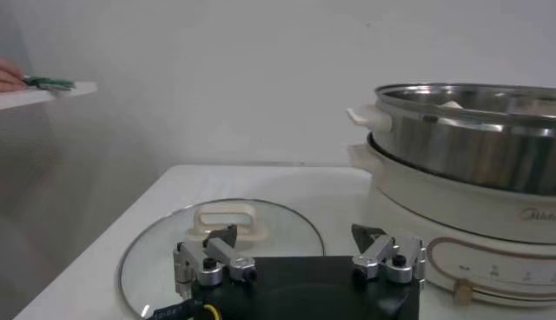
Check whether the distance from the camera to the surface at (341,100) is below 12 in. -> no
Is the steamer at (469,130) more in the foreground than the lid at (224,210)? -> yes
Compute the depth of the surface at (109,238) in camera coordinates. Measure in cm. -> Roughly 44.3 cm from the viewpoint.
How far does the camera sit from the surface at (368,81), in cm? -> It's 65.5 cm away.
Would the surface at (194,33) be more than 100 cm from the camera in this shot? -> no
